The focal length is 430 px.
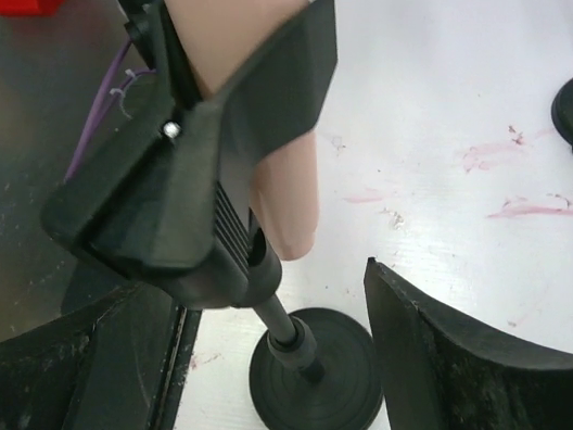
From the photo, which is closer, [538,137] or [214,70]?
[214,70]

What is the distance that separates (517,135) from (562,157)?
4.6 centimetres

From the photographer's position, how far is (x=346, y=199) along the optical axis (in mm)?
423

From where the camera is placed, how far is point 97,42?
615mm

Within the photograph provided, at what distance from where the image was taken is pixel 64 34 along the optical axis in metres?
0.642

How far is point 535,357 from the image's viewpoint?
0.065 meters

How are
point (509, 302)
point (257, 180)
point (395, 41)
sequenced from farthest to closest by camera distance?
1. point (395, 41)
2. point (509, 302)
3. point (257, 180)

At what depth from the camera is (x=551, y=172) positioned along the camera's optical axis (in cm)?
39.8

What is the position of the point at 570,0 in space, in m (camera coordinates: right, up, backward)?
(0.334, 0.252, -0.498)

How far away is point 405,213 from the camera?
40.5cm

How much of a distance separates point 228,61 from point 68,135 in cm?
51.2

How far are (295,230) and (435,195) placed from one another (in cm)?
28.0

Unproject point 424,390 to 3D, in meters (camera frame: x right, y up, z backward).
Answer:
(0.027, -0.034, -0.083)

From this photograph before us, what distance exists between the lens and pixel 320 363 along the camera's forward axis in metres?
0.335

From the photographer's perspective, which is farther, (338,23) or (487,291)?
(338,23)

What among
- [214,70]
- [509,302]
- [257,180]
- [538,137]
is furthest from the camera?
[538,137]

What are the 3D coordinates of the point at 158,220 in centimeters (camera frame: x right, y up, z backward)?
(-2.4, -0.1, -7.9)

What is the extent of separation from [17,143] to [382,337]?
22.86 inches

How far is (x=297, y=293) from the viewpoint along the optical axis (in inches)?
15.15

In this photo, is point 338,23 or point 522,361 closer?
point 522,361

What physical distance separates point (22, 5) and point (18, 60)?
0.089 m

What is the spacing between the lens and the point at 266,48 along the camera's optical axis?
0.310 feet

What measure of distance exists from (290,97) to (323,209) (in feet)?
1.043
